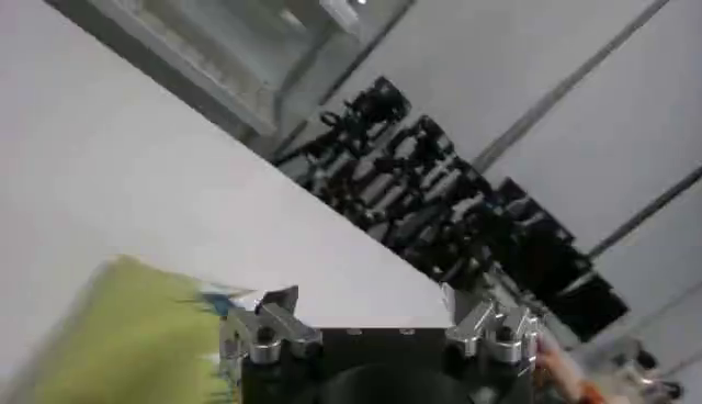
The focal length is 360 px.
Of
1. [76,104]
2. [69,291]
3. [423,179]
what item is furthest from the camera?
[423,179]

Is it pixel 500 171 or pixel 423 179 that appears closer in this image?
pixel 423 179

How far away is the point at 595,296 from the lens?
73.22 inches

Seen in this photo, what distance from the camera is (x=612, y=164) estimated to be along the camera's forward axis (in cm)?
222.9

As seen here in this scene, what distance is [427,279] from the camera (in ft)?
2.779

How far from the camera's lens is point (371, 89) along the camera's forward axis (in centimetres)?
130.2

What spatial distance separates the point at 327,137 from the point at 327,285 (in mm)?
896

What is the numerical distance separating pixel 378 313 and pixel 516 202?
1633mm

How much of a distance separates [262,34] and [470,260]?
4.055 feet

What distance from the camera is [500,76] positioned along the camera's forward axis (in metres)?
1.767

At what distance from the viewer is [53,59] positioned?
379 mm

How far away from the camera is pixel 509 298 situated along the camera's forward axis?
1.823 metres

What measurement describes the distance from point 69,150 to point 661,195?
3.227 meters

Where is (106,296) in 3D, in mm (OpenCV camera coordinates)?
(-161, 59, 235)

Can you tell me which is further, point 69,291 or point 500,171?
point 500,171

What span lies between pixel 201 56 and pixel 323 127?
1.986 feet

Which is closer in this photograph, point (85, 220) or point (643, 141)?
point (85, 220)

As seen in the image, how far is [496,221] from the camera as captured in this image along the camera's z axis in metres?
1.624

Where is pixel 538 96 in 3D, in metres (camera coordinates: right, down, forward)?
(0.971, -0.578, 1.879)

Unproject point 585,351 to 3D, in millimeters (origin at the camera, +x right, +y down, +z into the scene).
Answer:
(2026, 1259, 3119)

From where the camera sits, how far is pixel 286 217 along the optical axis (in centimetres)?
52.8

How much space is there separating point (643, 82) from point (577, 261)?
1080 mm

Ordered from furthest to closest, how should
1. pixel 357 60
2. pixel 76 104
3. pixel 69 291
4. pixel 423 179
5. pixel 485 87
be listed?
pixel 485 87, pixel 423 179, pixel 357 60, pixel 76 104, pixel 69 291
